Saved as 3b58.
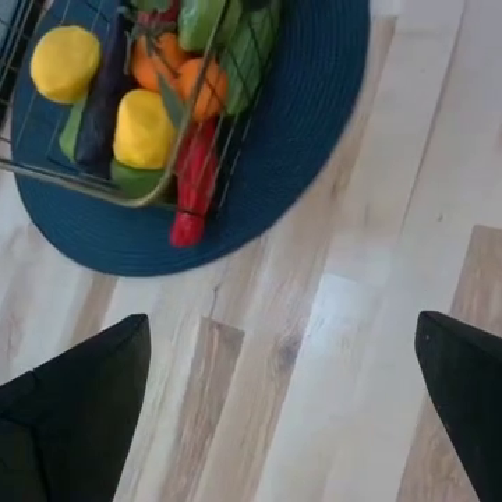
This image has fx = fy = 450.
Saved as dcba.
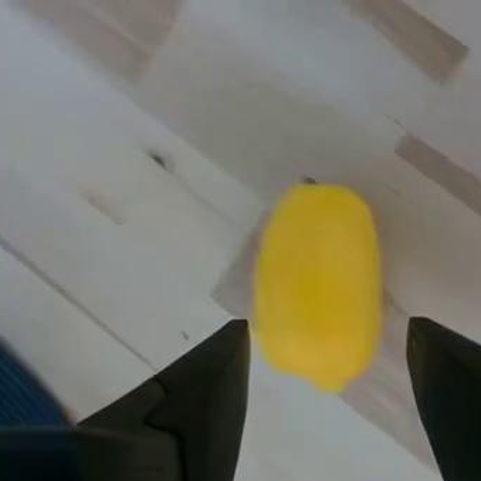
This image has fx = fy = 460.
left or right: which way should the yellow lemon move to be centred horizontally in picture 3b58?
Right

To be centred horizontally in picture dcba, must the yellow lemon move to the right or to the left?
Left

